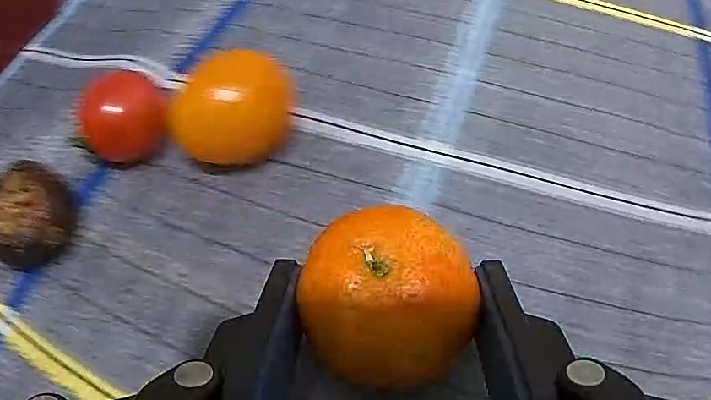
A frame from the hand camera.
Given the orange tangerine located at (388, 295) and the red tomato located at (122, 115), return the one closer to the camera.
the orange tangerine
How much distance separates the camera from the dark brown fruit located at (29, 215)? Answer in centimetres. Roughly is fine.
approximately 13 centimeters
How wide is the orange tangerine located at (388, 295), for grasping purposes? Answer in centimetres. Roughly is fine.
approximately 4 centimeters
